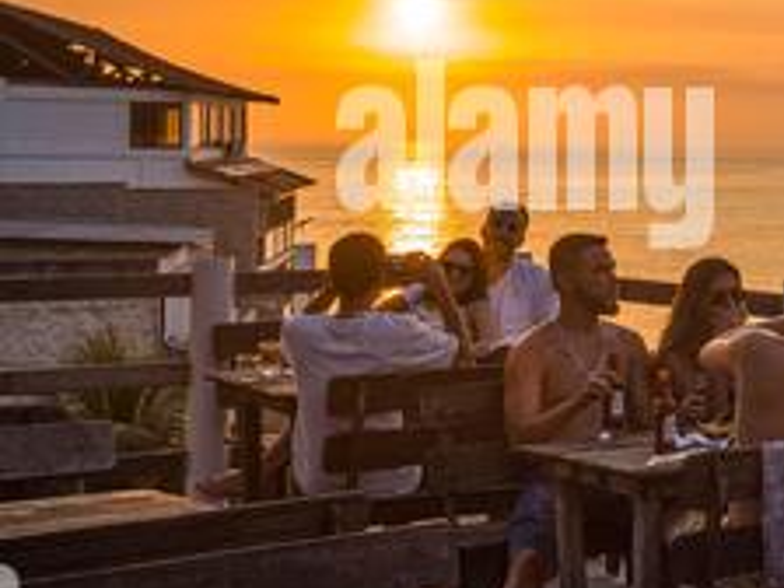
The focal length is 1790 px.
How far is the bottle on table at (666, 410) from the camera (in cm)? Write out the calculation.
Edges: (664, 368), (663, 453)
Real span ≈ 33.3 cm
Span in the image = √((664 - 663)² + (453 - 368)²) = 85 px
Distance from the camera = focal length × real span / span in the image = 1790 × 33.3 / 85 = 701.3 cm
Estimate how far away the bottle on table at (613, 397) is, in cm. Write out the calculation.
Edges: (615, 357), (615, 437)
Real span ≈ 32.7 cm
Span in the image = 437 - 357 = 80 px
Distance from the camera = focal length × real span / span in the image = 1790 × 32.7 / 80 = 731.7 cm
